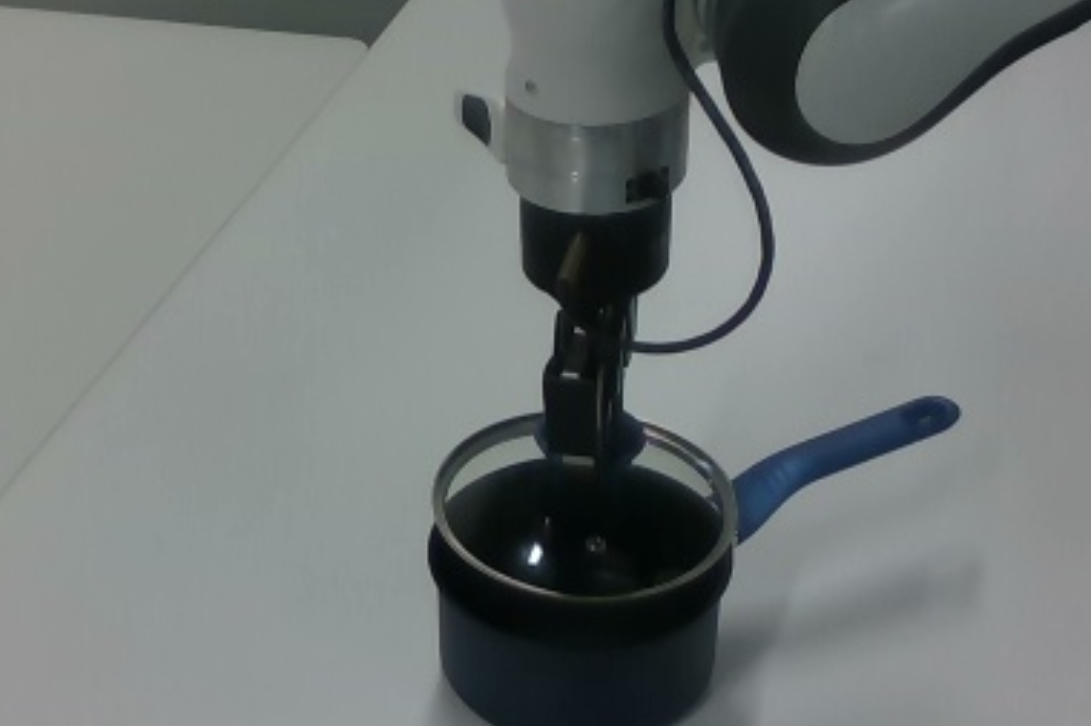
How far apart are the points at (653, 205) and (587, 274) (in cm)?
4.6
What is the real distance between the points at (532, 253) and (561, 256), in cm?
1.9
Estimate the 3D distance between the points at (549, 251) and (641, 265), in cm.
4.5
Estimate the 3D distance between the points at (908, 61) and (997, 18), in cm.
4.1
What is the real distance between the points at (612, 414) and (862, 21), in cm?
33.5
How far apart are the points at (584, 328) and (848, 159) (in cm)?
17.4
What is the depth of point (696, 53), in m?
0.80
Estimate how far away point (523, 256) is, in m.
0.87
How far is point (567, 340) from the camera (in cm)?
86.7
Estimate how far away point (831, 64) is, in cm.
68.2
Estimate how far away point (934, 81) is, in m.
0.69
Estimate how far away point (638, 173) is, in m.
0.81
